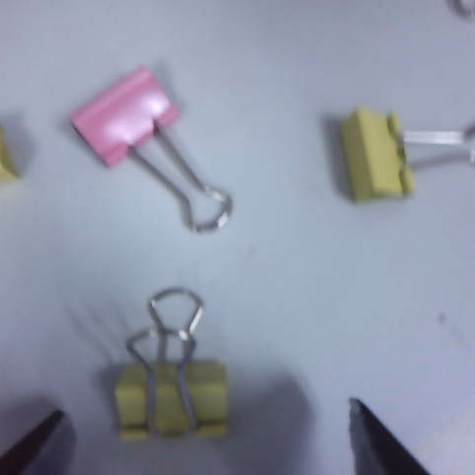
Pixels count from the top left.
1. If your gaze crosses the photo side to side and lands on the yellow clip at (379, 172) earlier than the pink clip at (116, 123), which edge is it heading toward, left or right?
Left.
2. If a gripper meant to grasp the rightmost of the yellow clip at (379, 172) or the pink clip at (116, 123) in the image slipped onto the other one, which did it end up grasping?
The pink clip.
